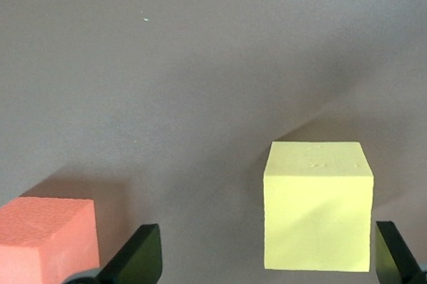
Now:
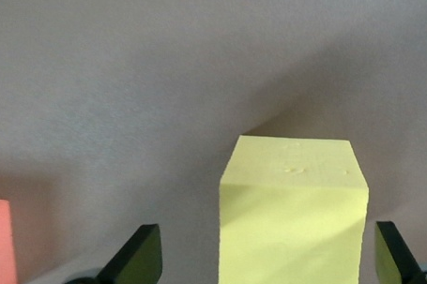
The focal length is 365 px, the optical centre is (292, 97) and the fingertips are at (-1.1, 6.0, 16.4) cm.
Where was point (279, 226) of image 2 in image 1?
[308, 206]
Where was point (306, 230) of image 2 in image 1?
[328, 208]
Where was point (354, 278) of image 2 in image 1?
[366, 245]
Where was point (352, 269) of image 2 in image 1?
[364, 237]
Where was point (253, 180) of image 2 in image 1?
[287, 173]
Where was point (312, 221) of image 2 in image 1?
[332, 202]
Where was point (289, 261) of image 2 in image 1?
[316, 234]
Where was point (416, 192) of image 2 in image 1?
[415, 182]
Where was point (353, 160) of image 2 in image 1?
[362, 156]
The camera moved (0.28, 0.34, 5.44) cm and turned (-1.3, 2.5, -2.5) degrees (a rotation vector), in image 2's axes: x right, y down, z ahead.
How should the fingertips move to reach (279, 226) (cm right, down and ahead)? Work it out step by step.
Same point in image 1: (308, 206)
Lens distortion: small
Corrected for the turn = (308, 206) rotated by (1.3, -2.5, 2.5) degrees = (287, 197)
Parallax in y = 197 - 226 = -29 px
Pixels from centre = 197 - 97 = 100 px
Depth = (focal length · move down - pixels from centre · move ahead) / parallax = (365 · 0.34 - 100 · 5.44) / (-29) = (124.1 - 544) / (-29) = -419.9 / (-29) = 14.5 cm
Right of the camera = (x - centre x) · depth / focal length = (279 - 292) · 14.5 / 365 = -0.5 cm
Down from the camera = (y - centre y) · depth / focal length = (226 - 97) · 14.5 / 365 = 5.1 cm
From the fingertips = (right, down, depth) - fingertips = (-0.5, 5.1, 14.5) - (-1.1, 6.0, 16.4) = (0.6, -0.9, -1.9) cm
Between the fingers? maybe
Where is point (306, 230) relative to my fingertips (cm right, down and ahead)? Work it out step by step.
Same point in image 1: (328, 208)
Lens distortion: small
Corrected for the turn = (328, 208) rotated by (1.3, -2.5, 2.5) degrees = (307, 200)
Parallax in y = 200 - 230 = -30 px
Pixels from centre = 200 - 97 = 103 px
Depth = (focal length · move down - pixels from centre · move ahead) / parallax = (365 · 0.34 - 103 · 5.44) / (-30) = (124.1 - 560.32) / (-30) = -436.22 / (-30) = 14.5 cm
Right of the camera = (x - centre x) · depth / focal length = (306 - 292) · 14.5 / 365 = 0.6 cm
Down from the camera = (y - centre y) · depth / focal length = (230 - 97) · 14.5 / 365 = 5.3 cm
From the fingertips = (right, down, depth) - fingertips = (0.6, 5.3, 14.5) - (-1.1, 6.0, 16.4) = (1.7, -0.7, -1.9) cm
Between the fingers? yes
